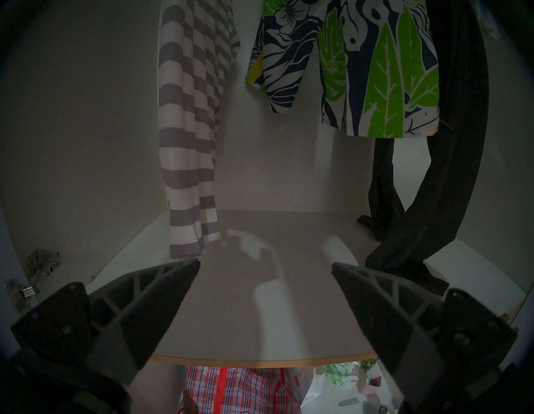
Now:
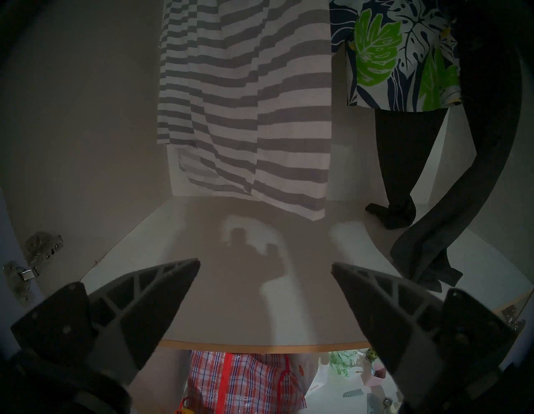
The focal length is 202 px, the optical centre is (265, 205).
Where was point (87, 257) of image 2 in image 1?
[84, 271]
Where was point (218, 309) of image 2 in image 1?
[213, 323]
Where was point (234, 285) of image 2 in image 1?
[228, 299]
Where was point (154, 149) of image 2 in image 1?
[149, 163]
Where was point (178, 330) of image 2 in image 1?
[174, 344]
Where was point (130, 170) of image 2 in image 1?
[125, 185]
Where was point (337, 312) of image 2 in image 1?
[327, 324]
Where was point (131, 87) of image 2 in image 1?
[127, 103]
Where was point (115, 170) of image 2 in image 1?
[111, 185]
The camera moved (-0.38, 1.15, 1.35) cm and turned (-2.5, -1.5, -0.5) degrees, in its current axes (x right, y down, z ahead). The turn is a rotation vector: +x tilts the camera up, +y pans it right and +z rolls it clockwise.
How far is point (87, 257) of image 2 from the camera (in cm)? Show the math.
Same point in image 1: (84, 271)
Lens distortion: too large to triangulate
Estimated depth ≈ 31.8 cm
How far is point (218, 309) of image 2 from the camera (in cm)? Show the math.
Same point in image 1: (213, 323)
Lens distortion: too large to triangulate
Estimated depth ≈ 27.6 cm
